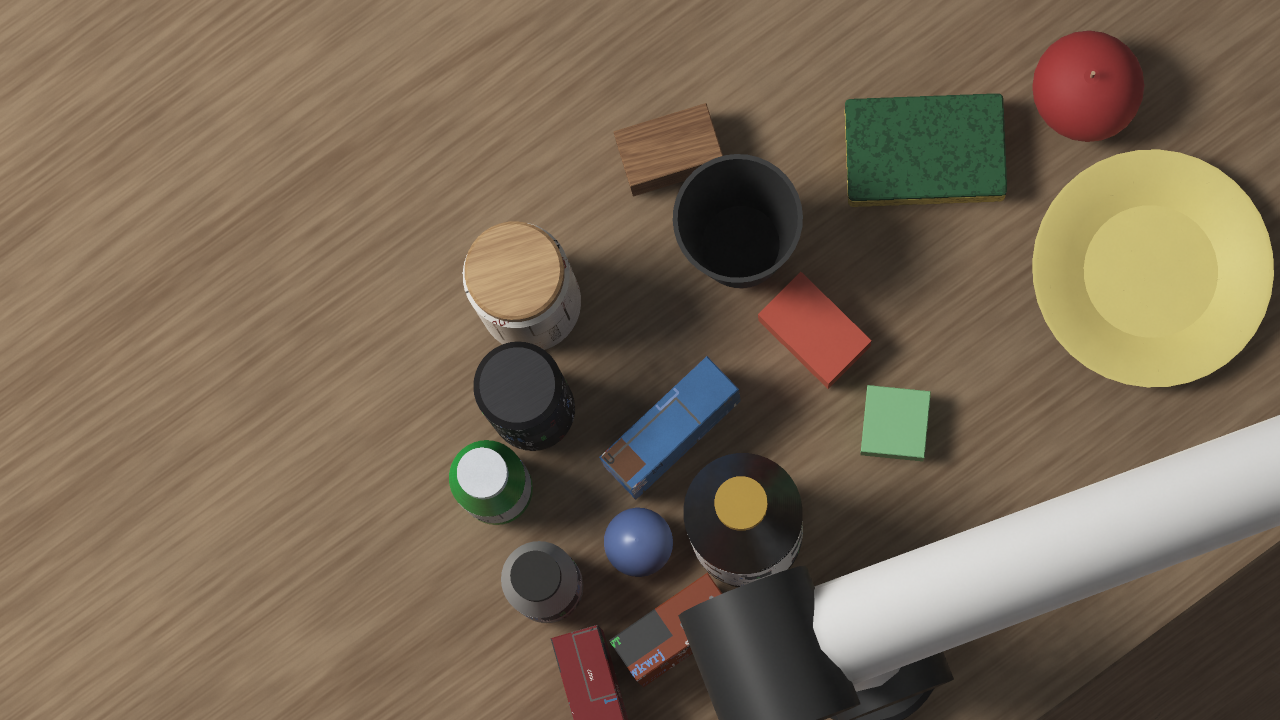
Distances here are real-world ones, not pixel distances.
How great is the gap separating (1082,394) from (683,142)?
29.4cm

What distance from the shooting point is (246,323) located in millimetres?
2411

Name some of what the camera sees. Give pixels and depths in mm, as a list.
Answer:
- box [661,633]: 2282 mm
- bottle [542,582]: 2281 mm

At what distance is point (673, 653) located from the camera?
2281mm

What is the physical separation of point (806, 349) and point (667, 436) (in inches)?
4.26

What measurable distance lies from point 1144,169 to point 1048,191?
62 mm

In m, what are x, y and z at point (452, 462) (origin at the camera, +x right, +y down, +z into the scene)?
(-0.114, 0.062, 2.319)

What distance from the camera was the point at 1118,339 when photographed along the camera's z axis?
2379 mm

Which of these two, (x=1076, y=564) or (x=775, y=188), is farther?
(x=775, y=188)

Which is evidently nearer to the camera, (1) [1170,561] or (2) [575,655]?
(1) [1170,561]

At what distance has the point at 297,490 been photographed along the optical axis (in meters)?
2.397

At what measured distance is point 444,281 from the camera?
2.409 meters

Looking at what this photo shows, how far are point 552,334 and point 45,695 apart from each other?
392mm

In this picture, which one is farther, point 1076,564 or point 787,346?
point 787,346

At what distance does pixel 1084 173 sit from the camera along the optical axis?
2.381m

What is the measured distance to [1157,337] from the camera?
2381mm

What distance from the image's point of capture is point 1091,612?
2366mm

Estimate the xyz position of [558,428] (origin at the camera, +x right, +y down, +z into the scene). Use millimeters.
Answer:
(-50, 42, 2337)
